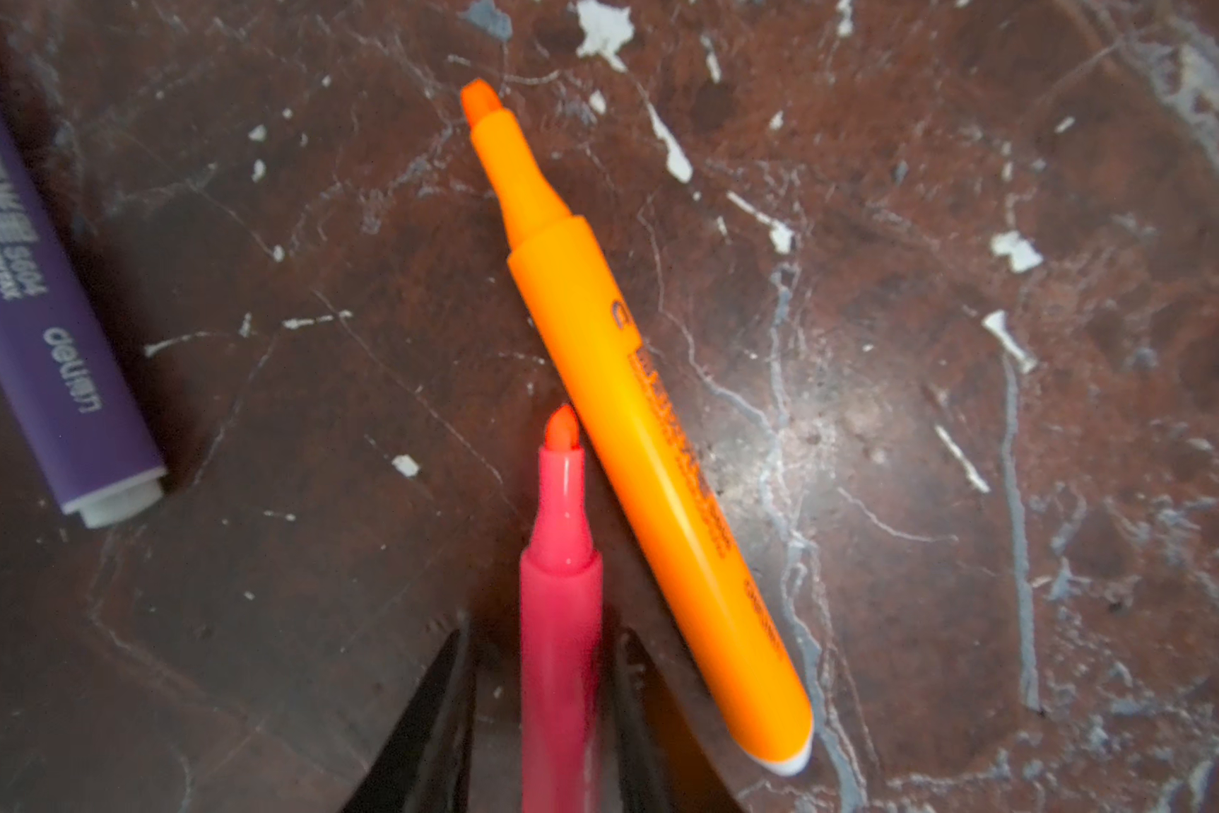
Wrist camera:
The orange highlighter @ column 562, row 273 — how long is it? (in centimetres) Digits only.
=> 12.2
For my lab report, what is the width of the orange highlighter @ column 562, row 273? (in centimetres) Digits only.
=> 1.5
